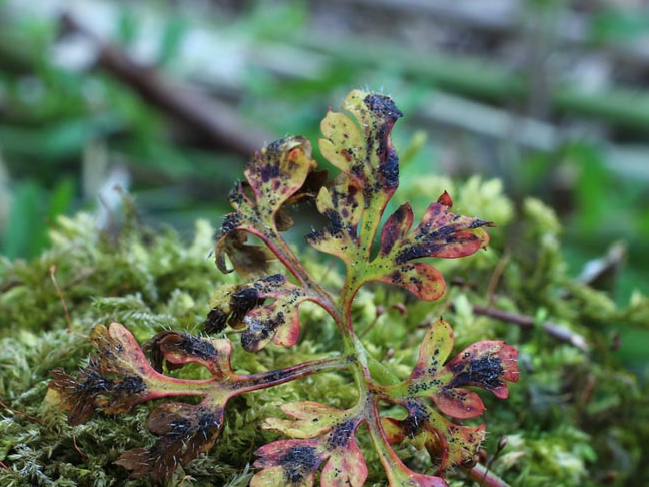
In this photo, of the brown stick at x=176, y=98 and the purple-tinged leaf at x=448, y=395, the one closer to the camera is the purple-tinged leaf.
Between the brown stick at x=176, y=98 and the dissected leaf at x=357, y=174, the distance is 22 centimeters.
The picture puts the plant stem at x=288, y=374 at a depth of 12 centimeters.
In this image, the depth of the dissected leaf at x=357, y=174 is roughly 12 centimeters.
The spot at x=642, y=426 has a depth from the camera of 16 centimeters.
